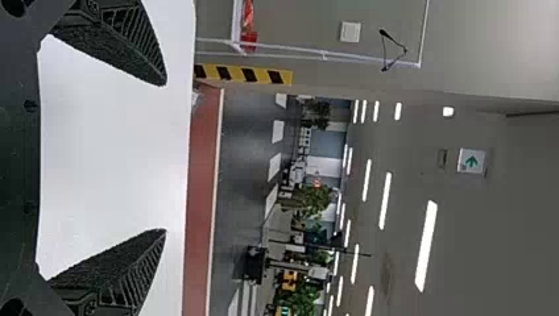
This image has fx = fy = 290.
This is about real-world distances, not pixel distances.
| distance between point (199, 252) and point (488, 32) | 3.0 m. |
| point (268, 171) depth | 6.5 m. |
| point (216, 153) observed depth | 3.0 m. |
| point (488, 32) depth value | 1.8 m. |
